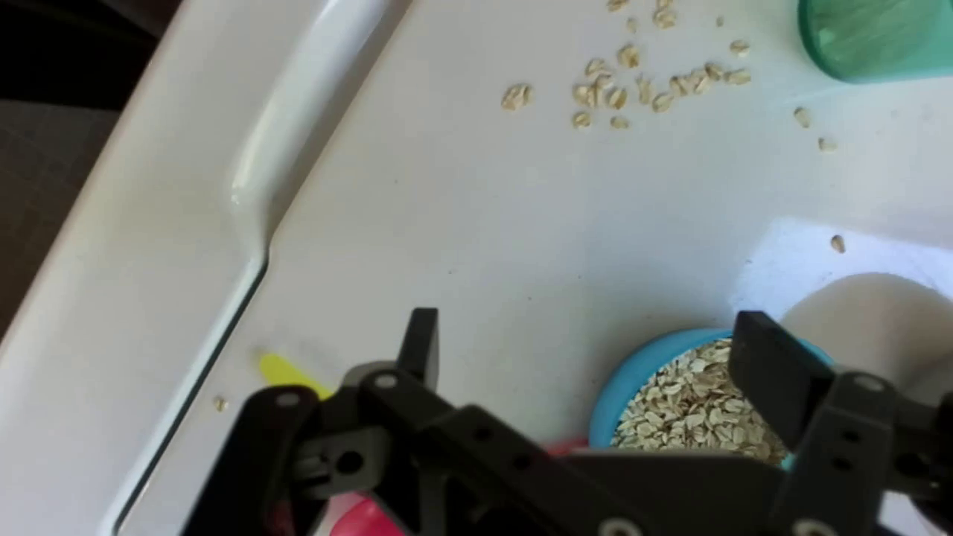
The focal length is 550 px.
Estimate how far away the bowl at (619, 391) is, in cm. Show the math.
Real size ~ 6.4 cm
Opposite edges: (590, 428), (699, 329)
Size in pixels = sqrt((699 - 590)**2 + (428 - 329)**2) = 147 px
Depth = focal length * real size / size in pixels = 550 * 6.4 / 147 = 23.9 cm
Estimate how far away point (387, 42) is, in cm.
23.9
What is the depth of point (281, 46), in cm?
23.2
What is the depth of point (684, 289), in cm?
26.0
